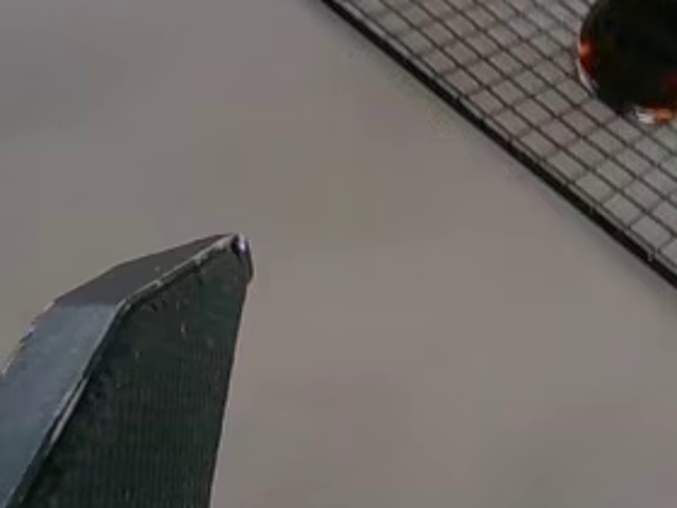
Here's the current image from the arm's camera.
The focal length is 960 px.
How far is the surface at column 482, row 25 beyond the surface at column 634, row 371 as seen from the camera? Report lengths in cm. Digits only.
9.3

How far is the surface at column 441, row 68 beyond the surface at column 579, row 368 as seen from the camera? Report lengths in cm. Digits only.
7.3

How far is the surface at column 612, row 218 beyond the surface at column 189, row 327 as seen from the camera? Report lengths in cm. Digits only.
19.5

